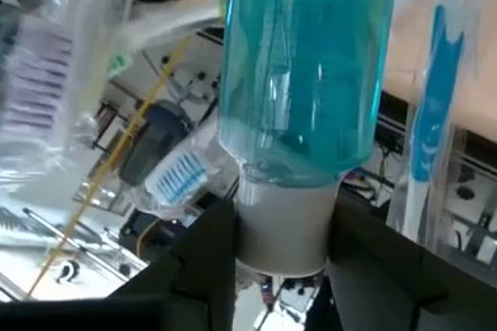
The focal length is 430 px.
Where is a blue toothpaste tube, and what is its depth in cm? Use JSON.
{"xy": [311, 30], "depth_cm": 8.2}
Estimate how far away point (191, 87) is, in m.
3.74
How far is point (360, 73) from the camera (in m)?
0.09
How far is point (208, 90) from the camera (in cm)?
370.8
